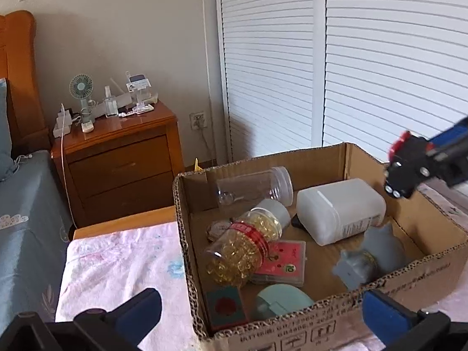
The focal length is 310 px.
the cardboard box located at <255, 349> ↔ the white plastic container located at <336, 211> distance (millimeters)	165
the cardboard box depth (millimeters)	203
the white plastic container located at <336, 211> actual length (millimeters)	96
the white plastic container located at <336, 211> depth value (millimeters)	309
